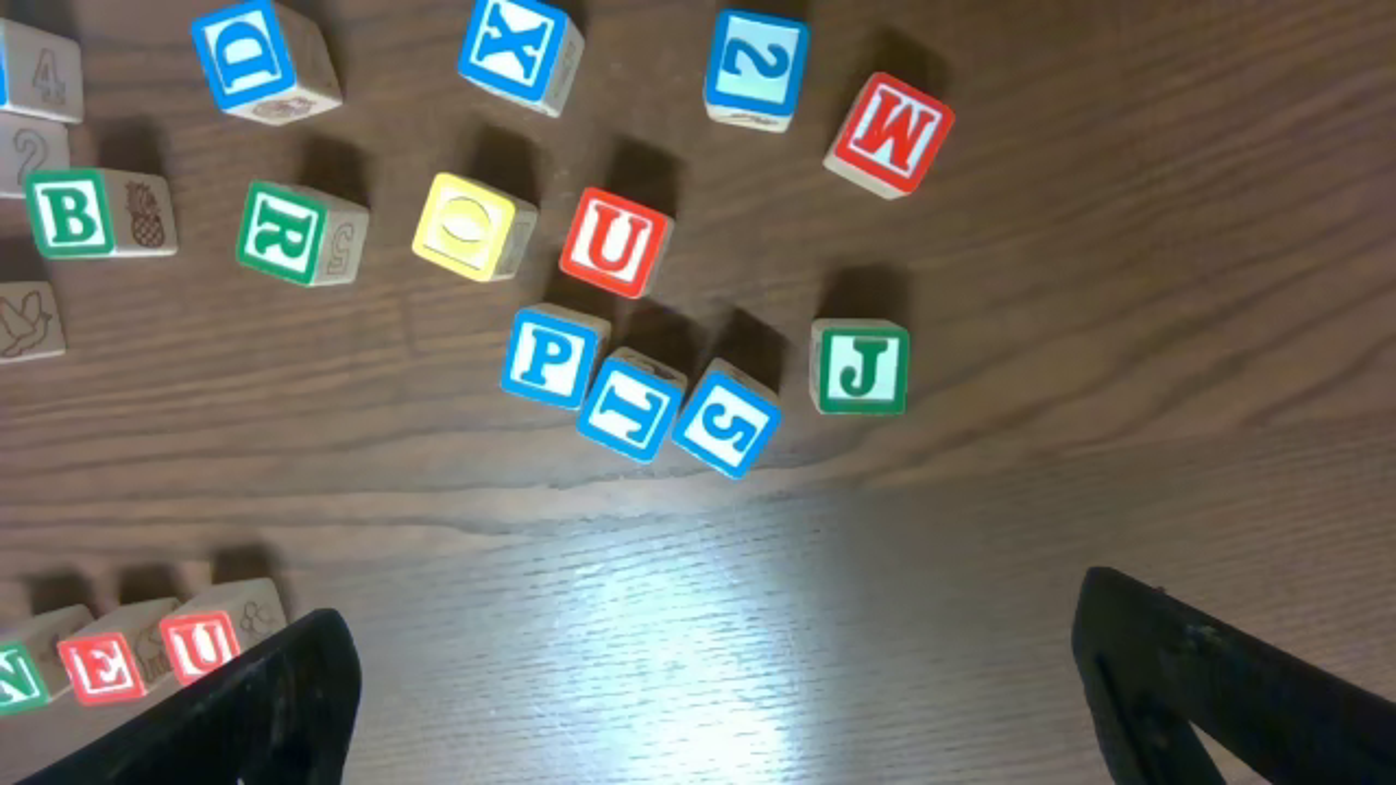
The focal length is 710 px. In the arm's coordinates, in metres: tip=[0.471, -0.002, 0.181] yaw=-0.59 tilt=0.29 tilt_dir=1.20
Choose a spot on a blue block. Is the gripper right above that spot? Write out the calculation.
Blue block: at (729, 421)
Going straight down, the gripper lands at: (721, 423)
Offset right in the image ≈ 0.003 m
Offset up in the image ≈ 0.001 m
Image right, in the arm's axes = (cos(yaw), sin(yaw)) = (cos(-0.59), sin(-0.59)) = (0.831, -0.556)
Image up, in the arm's axes = (-sin(yaw), cos(yaw)) = (0.556, 0.831)
Move = offset right * image right + offset up * image up = 0.003 * (0.831, -0.556) + 0.001 * (0.556, 0.831) = (0.003, -0.001) m
Target = tip + move = (0.471, -0.002) + (0.003, -0.001) = (0.474, -0.003) m
Distance to move = sqrt(0.003^2 + (-0.001)^2) = 0.003 m
Lined up (within 0.02 m)? 0.003 < 0.02, so yes
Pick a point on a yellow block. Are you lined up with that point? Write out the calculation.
Yellow block: at (467, 216)
Going straight down, the gripper lands at: (721, 423)
Offset right in the image ≈ -0.088 m
Offset up in the image ≈ 0.071 m
Image right, in the arm's axes = (cos(yaw), sin(yaw)) = (cos(-0.59), sin(-0.59)) = (0.831, -0.556)
Image up, in the arm's axes = (-sin(yaw), cos(yaw)) = (0.556, 0.831)
Move = offset right * image right + offset up * image up = -0.088 * (0.831, -0.556) + 0.071 * (0.556, 0.831) = (-0.034, 0.108) m
Target = tip + move = (0.471, -0.002) + (-0.034, 0.108) = (0.437, 0.106) m
Distance to move = sqrt((-0.034)^2 + 0.108^2) = 0.113 m
Lined up (within 0.02 m)? 0.113 >= 0.02, so no
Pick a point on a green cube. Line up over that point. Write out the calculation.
Green cube: at (860, 347)
Going straight down, the gripper lands at: (721, 423)
Offset right in the image ≈ 0.047 m
Offset up in the image ≈ 0.028 m
Image right, in the arm's axes = (cos(yaw), sin(yaw)) = (cos(-0.59), sin(-0.59)) = (0.831, -0.556)
Image up, in the arm's axes = (-sin(yaw), cos(yaw)) = (0.556, 0.831)
Move = offset right * image right + offset up * image up = 0.047 * (0.831, -0.556) + 0.028 * (0.556, 0.831) = (0.055, -0.003) m
Target = tip + move = (0.471, -0.002) + (0.055, -0.003) = (0.526, -0.005) m
Distance to move = sqrt(0.055^2 + (-0.003)^2) = 0.055 m
Lined up before the move (within 0.02 m)? 0.055 >= 0.02, so no
